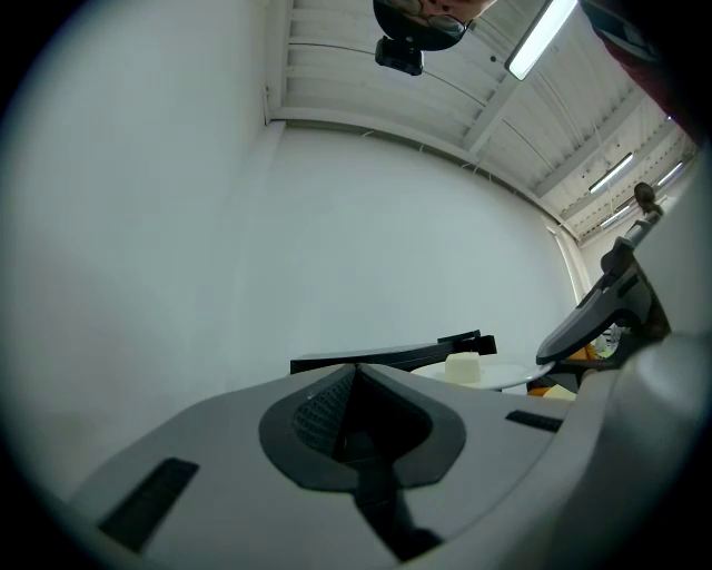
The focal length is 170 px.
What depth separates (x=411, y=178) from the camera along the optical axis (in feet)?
2.35

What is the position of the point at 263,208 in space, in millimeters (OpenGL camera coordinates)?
(-371, 298, -588)

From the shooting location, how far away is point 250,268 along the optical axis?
21.65 inches

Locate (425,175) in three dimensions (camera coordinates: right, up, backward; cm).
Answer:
(35.3, 55.2, -73.5)

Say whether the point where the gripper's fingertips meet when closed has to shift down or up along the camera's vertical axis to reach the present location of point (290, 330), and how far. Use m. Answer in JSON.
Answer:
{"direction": "down", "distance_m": 0.109}

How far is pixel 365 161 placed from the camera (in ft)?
2.26

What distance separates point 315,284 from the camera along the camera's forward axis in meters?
0.58

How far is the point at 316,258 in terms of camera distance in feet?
1.97

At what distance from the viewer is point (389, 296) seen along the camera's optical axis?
0.63 meters

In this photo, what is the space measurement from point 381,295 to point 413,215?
0.39 m

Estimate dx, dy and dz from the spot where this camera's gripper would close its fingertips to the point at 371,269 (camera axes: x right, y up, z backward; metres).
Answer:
(0.047, 0.104, -0.518)

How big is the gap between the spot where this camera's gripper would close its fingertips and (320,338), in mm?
495

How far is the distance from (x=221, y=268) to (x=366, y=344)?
597mm

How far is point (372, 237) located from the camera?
643 mm

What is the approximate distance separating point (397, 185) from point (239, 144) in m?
0.76

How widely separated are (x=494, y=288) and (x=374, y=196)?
75.1cm

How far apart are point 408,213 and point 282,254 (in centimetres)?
55.1

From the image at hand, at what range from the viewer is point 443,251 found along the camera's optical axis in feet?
2.27

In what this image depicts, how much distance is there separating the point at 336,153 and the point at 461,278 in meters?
0.82

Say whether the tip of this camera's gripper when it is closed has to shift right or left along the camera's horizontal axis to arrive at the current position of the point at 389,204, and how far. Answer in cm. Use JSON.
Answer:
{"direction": "right", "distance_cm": 13.6}

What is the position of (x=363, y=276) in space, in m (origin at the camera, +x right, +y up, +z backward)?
(0.026, 0.025, -0.619)

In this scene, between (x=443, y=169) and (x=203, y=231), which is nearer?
(x=203, y=231)

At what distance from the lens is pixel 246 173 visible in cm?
57.6

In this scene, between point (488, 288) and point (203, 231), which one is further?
point (488, 288)
